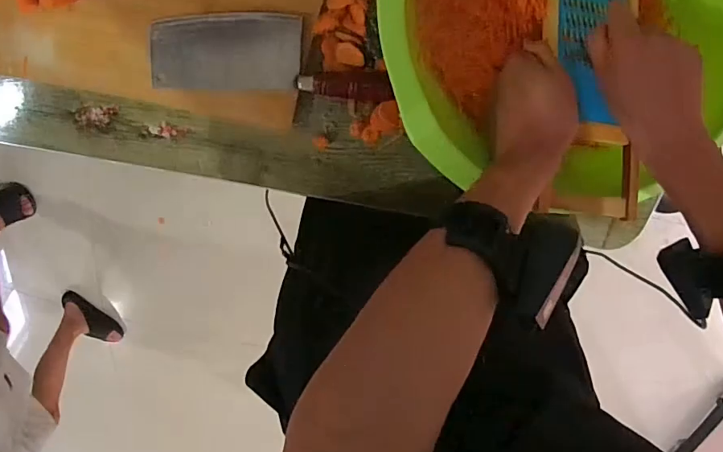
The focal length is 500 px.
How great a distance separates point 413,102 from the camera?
0.378 metres

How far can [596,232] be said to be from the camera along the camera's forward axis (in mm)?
650

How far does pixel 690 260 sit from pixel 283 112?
441mm

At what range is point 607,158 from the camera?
465 millimetres

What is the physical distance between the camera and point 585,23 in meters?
0.414

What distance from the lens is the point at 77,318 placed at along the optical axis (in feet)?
5.603

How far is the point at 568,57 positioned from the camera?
413mm

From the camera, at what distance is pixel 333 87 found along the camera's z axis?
0.520 m

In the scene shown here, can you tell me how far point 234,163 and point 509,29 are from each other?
0.362 metres

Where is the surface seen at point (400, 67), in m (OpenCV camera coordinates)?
(0.028, -0.122, 0.368)

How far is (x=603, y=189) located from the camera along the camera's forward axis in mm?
440

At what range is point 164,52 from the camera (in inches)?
20.19

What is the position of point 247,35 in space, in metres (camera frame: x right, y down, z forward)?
(-0.129, -0.202, 0.498)

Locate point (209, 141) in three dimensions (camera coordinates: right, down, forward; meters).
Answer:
(-0.192, -0.103, 0.589)
